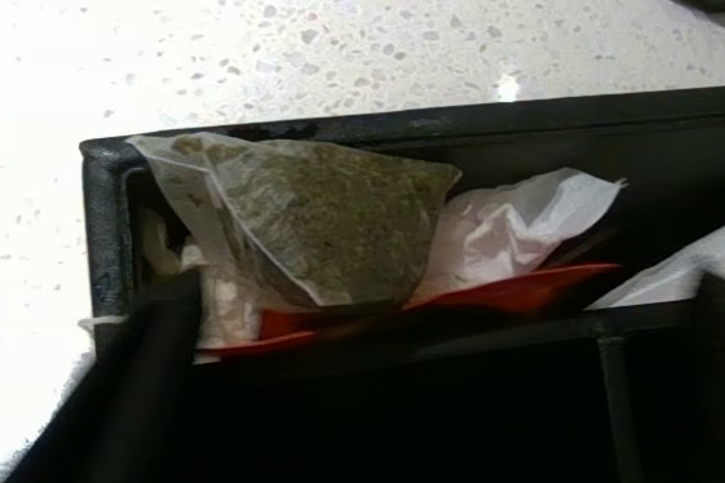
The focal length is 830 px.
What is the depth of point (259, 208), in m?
0.116
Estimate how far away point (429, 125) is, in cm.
13.7
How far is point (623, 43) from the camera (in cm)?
26.5
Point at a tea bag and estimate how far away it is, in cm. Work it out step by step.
Position in the image: (309, 213)
Edge pixels: (281, 308), (295, 141)
Size in pixels = sqrt((295 - 281)**2 + (308 - 141)**2) = 168 px
True size ~ 2.5 cm
Distance = focal length * true size / size in pixels = 830 * 2.5 / 168 = 12.4 cm
